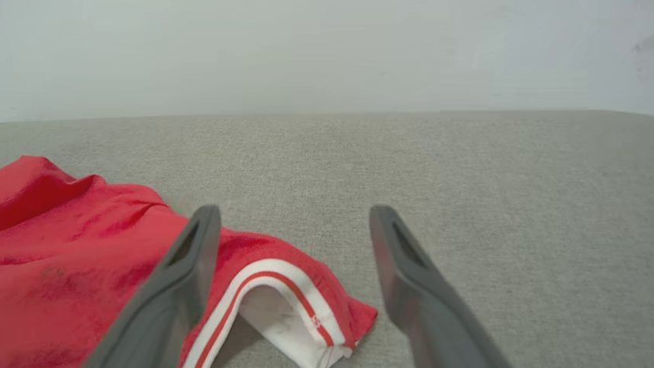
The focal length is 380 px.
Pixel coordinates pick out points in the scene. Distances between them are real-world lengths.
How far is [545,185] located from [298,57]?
40.5 centimetres

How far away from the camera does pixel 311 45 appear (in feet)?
1.91

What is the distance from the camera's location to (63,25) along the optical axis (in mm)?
595

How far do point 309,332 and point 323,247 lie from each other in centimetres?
8.8

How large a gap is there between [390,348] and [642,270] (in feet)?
0.57

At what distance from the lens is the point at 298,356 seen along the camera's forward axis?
0.20 m

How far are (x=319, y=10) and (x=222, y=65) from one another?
18.1 centimetres

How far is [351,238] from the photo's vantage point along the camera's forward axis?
0.898 feet

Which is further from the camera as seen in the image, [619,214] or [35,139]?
[35,139]

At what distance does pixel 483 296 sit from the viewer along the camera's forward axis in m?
0.23

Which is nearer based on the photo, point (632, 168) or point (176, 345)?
point (176, 345)

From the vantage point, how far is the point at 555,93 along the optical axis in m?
0.60

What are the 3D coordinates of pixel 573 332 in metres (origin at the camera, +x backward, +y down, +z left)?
(-0.218, 0.083, -0.138)

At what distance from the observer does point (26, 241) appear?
0.899 feet

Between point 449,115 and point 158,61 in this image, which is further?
point 158,61

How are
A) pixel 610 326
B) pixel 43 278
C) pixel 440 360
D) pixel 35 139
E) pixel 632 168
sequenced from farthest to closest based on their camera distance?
pixel 35 139, pixel 632 168, pixel 610 326, pixel 43 278, pixel 440 360

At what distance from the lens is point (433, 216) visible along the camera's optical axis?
0.29 meters

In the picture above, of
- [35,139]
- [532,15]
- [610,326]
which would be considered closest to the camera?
[610,326]

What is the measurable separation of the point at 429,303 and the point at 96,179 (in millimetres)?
337

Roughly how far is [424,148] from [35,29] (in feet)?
2.25

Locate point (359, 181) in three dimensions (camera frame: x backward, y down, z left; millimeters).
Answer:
(-326, -2, -27)

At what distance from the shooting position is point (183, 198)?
0.32 metres

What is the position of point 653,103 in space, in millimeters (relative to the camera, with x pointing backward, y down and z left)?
(-590, -119, -485)
